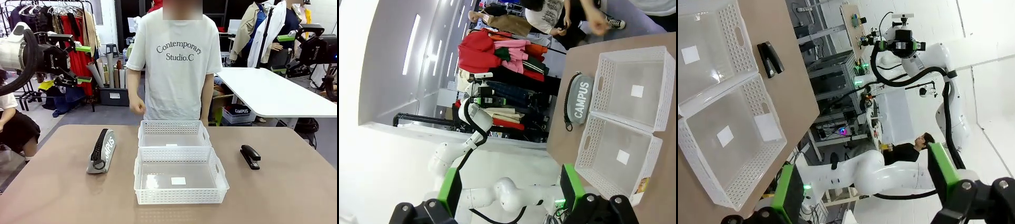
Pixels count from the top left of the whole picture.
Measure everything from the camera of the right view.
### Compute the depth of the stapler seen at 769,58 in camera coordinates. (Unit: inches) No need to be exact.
29 in

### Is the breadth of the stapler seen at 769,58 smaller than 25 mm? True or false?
False

